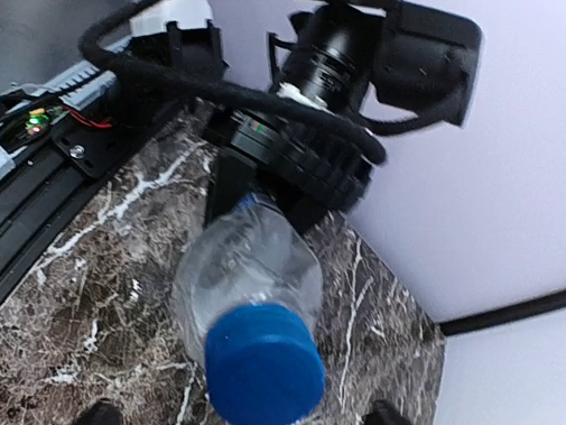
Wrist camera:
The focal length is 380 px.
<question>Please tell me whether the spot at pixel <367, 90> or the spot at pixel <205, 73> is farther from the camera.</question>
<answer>The spot at pixel <205, 73>.</answer>
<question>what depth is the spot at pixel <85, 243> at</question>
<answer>About 333 millimetres.</answer>
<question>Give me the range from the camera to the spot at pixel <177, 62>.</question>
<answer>About 304 millimetres.</answer>
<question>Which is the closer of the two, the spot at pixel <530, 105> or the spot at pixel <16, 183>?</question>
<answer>The spot at pixel <16, 183>.</answer>
